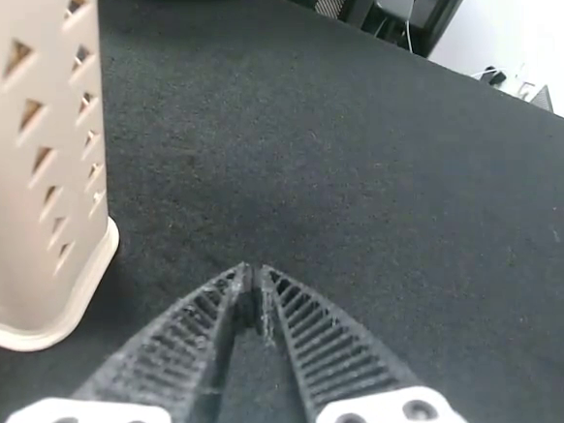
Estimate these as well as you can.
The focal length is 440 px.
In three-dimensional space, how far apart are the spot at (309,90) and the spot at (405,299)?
Approximately 17.2 centimeters
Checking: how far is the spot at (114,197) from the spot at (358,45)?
Approximately 26.2 centimeters
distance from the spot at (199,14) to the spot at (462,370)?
Approximately 31.4 centimeters
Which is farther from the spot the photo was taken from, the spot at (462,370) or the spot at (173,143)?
The spot at (173,143)
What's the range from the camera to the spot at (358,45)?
Approximately 38.7 centimeters
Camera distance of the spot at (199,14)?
Approximately 35.3 centimeters
